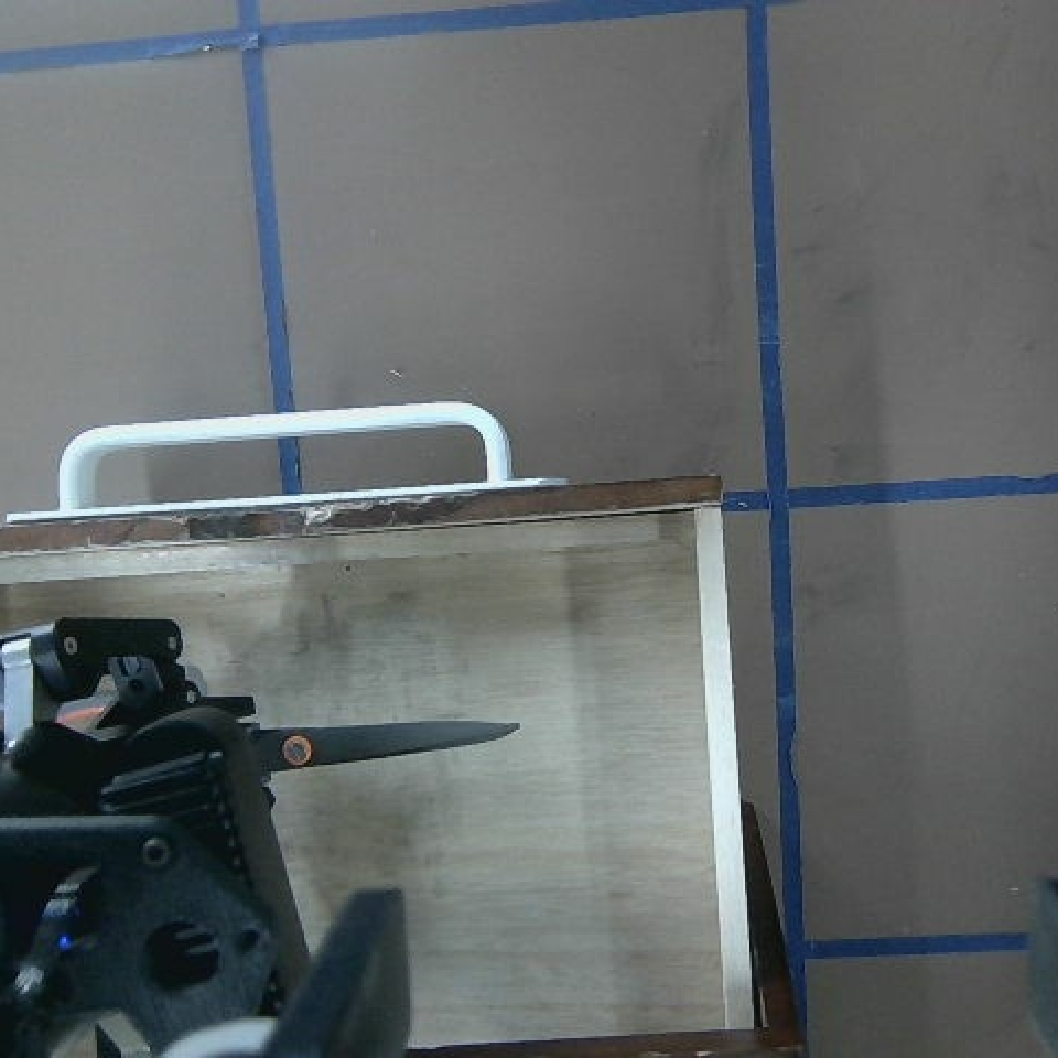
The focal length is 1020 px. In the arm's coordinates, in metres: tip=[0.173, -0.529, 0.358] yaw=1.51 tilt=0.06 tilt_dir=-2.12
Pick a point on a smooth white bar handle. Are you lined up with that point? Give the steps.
Smooth white bar handle: at (80, 461)
Spot straight below the gripper: (699, 654)
Error right in the image ≈ -0.231 m
Error up in the image ≈ 0.073 m
Image right, in the arm's axes = (cos(yaw), sin(yaw)) = (cos(1.51), sin(1.51)) = (0.061, 0.998)
Image up, in the arm's axes = (-sin(yaw), cos(yaw)) = (-0.998, 0.061)
Move = error right × image right + error up × image up = -0.231 × (0.061, 0.998) + 0.073 × (-0.998, 0.061) = (-0.087, -0.226) m
New position = tip + move = (0.173, -0.529) + (-0.087, -0.226) = (0.086, -0.755) m
Length of the move = √((-0.087)² + (-0.226)²) = 0.242 m
Lined up (within 0.02 m)? 0.242 ≥ 0.02, so no
